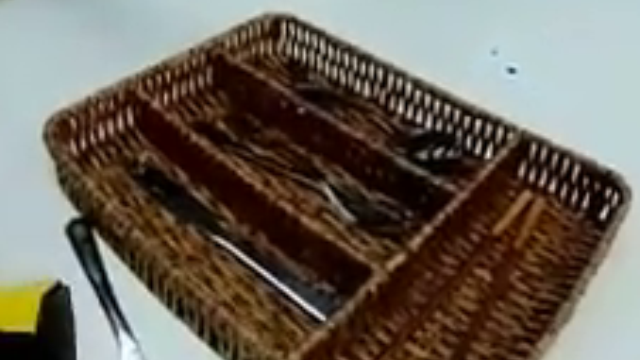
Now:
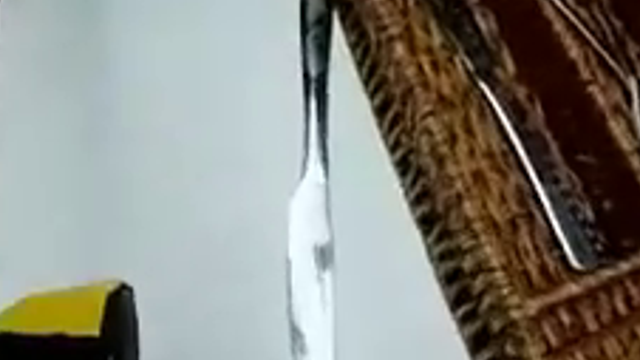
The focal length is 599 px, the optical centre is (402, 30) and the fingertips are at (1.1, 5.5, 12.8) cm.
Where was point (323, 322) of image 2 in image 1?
out of view
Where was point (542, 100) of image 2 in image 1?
[261, 229]
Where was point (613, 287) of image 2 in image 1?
[363, 325]
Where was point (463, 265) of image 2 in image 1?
[246, 357]
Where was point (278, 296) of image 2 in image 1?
out of view
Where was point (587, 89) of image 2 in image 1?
[279, 206]
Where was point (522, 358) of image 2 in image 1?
out of view
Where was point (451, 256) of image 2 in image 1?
[237, 355]
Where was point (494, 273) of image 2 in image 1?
[258, 347]
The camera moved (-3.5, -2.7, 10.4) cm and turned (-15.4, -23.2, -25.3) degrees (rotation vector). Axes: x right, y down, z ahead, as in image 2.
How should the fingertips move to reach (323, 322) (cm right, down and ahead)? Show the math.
Match in image 1: out of view, so can't triangulate
Depth ~ 22.3 cm
Right of the camera ~ -3.2 cm
Down from the camera ~ 12.0 cm
From the fingertips = (right, down, depth) - fingertips = (-3.2, 12.0, 22.3) - (1.1, 5.5, 12.8) = (-4.3, 6.5, 9.5) cm
Would closing now pinch that exact spot? no
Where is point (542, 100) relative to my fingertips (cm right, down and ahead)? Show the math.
Match in image 1: (261, 229)
Lens distortion: too large to triangulate
Depth ~ 30.0 cm
Right of the camera ~ 7.2 cm
Down from the camera ~ 3.6 cm
From the fingertips = (right, down, depth) - fingertips = (7.2, 3.6, 30.0) - (1.1, 5.5, 12.8) = (6.1, -1.9, 17.2) cm
Would closing now pinch that exact spot? no
